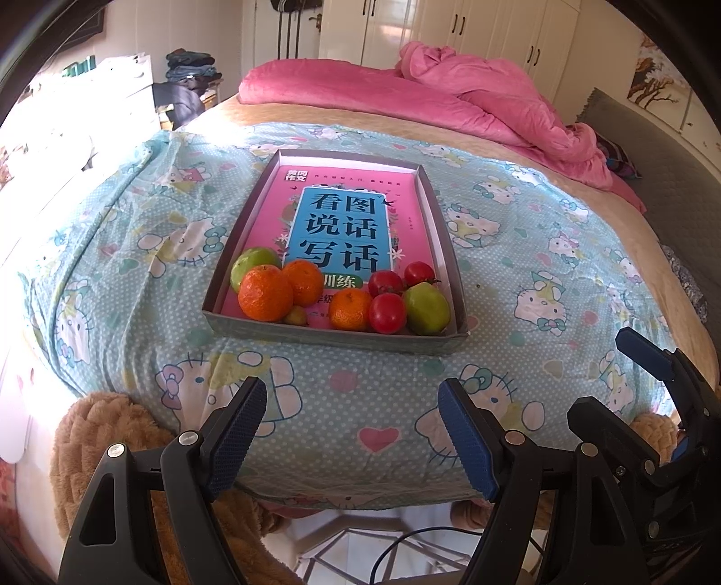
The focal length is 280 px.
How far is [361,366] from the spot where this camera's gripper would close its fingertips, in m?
0.10

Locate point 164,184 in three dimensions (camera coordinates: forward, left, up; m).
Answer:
(0.320, 0.291, 0.190)

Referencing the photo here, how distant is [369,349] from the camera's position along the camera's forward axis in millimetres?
236

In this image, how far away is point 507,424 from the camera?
0.21m

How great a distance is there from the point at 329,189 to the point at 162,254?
0.23 m

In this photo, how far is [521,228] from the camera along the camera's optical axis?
0.39 meters

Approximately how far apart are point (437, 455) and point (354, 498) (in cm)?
8.1

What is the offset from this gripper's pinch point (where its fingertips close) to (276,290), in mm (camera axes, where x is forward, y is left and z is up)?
(61, 55, 48)

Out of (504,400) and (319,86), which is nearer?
(504,400)

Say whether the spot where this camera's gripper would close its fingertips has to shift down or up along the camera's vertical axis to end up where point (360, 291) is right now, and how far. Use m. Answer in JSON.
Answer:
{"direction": "up", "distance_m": 0.049}

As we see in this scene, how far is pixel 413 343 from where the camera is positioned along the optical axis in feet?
0.72

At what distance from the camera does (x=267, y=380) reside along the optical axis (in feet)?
0.69

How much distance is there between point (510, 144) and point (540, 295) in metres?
0.70

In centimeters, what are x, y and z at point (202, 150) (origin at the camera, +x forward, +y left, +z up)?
(40.2, 28.7, 29.5)

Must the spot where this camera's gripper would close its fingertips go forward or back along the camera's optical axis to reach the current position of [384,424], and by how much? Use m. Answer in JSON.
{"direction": "forward", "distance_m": 0.073}

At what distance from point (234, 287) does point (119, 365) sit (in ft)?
0.46

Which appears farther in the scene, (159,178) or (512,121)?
(512,121)

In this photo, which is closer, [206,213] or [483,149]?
[206,213]

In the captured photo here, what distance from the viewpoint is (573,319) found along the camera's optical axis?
29.3cm

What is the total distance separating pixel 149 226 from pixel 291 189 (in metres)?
0.20

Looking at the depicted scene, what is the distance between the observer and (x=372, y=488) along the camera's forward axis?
0.20 metres

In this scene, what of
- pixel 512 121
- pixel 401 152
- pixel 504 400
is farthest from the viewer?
pixel 512 121

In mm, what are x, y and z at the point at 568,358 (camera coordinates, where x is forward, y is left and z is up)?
(251, -248, -59)

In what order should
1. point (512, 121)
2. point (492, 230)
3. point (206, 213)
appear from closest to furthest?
1. point (206, 213)
2. point (492, 230)
3. point (512, 121)

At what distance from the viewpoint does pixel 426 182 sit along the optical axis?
14.15 inches

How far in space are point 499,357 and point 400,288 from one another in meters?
0.12

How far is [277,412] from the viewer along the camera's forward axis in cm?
20.0
